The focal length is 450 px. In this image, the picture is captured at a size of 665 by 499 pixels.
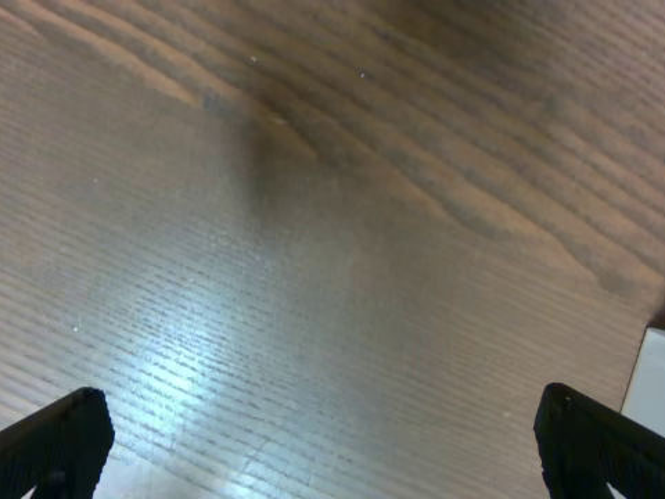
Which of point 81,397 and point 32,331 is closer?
point 81,397

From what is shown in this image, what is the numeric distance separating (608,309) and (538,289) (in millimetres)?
42

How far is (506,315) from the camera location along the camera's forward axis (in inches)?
9.41

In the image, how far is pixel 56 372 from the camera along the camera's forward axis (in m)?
0.216

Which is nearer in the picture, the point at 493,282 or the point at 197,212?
the point at 197,212

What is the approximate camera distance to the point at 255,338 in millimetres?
225

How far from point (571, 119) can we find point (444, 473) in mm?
197

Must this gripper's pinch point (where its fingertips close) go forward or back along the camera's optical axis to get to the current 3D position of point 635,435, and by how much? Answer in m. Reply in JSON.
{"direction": "back", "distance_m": 0.024}

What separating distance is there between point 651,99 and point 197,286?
24.7cm

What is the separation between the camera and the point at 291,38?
0.209m

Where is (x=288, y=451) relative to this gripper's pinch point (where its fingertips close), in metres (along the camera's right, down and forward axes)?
(-0.018, 0.072, 0.140)

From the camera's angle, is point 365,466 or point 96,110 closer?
point 96,110

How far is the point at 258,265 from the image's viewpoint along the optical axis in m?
0.221

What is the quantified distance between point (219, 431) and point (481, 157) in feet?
0.632

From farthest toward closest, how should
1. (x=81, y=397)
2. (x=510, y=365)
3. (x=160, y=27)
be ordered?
1. (x=510, y=365)
2. (x=160, y=27)
3. (x=81, y=397)

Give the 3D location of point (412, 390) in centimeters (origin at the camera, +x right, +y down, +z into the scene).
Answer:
(4.2, 7.4, 23.8)

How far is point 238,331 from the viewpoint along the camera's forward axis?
22.4 centimetres

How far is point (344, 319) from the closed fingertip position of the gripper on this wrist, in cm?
13.5

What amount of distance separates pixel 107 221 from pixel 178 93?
69mm

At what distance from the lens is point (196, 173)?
21.2cm

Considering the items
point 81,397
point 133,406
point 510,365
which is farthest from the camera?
point 510,365

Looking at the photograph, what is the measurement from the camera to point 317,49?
0.211 metres

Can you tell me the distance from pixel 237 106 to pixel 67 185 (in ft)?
0.291

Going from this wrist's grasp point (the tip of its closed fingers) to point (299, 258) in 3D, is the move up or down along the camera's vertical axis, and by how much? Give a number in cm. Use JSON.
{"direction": "up", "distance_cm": 3.0}

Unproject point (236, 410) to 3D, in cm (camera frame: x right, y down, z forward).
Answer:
(-5.0, 8.3, 22.9)

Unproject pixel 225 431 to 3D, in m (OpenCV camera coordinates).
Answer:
(-0.056, 0.094, 0.230)

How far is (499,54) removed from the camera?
0.725 feet
